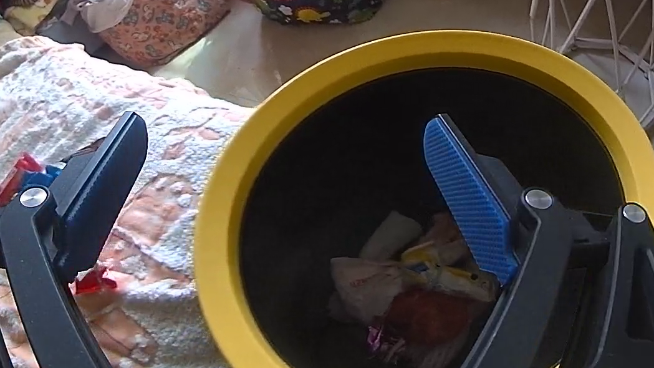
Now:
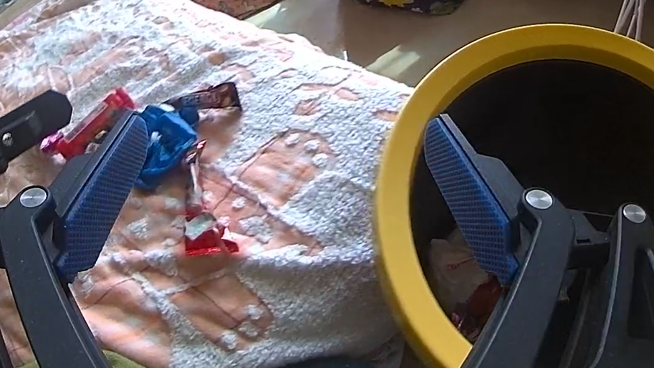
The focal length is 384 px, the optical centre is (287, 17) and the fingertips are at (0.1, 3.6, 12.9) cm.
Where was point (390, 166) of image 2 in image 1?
[209, 207]
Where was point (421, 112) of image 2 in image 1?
[249, 146]
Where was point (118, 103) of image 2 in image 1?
[25, 167]
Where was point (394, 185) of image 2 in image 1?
[214, 223]
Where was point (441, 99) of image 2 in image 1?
[271, 131]
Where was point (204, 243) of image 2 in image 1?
[89, 283]
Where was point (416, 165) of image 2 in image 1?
[243, 201]
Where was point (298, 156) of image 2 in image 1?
[166, 198]
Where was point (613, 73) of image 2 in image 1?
[485, 72]
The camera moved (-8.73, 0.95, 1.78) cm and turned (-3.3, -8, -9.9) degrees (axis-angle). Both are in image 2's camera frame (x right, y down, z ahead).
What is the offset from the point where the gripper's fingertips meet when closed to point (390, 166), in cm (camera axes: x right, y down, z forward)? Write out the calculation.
Match in image 1: (209, 207)
Lens distortion: too large to triangulate
Estimated depth ≈ 18.6 cm
Right of the camera ≈ 5.5 cm
Down from the camera ≈ 7.9 cm
From the fingertips = (right, down, depth) - fingertips = (5.5, 7.9, 18.6) - (0.1, 3.6, 12.9) = (5.4, 4.3, 5.7) cm
Would the fingertips close on that exact spot? no
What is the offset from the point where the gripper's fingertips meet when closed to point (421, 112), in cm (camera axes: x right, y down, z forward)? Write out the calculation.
Match in image 1: (249, 146)
Lens distortion: too large to triangulate
Estimated depth ≈ 21.5 cm
Right of the camera ≈ 8.1 cm
Down from the camera ≈ 5.7 cm
From the fingertips = (right, down, depth) - fingertips = (8.1, 5.7, 21.5) - (0.1, 3.6, 12.9) = (8.0, 2.1, 8.6) cm
Would the fingertips close on that exact spot? no
